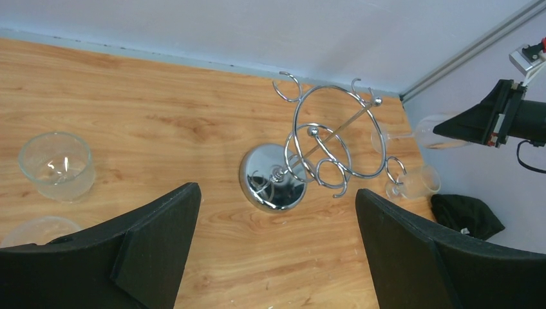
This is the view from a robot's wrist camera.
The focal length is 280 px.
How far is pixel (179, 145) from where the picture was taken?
0.513 m.
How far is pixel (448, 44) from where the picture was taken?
0.754 m.
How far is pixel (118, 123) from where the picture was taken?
0.478 m.
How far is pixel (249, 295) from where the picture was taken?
0.466 m.
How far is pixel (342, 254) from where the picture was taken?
0.581 m.
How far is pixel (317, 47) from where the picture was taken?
0.667 m.
